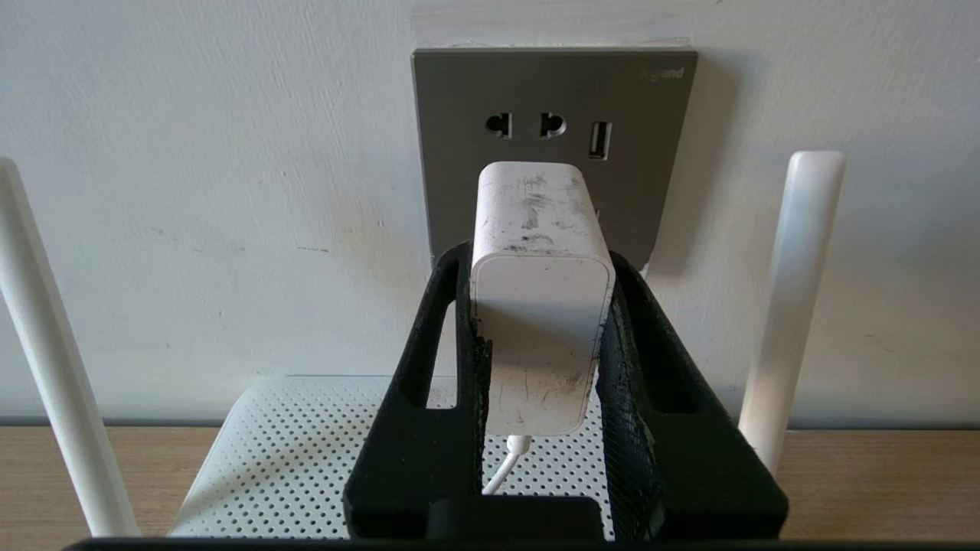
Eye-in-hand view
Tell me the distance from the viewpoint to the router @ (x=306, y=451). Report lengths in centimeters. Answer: 23
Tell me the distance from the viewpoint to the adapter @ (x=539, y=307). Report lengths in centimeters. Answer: 10
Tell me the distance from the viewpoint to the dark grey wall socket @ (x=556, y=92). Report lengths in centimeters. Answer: 17
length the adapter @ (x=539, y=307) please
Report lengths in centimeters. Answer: 7
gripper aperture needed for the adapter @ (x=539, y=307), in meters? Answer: 0.03
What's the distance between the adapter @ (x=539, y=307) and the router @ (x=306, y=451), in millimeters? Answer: 175
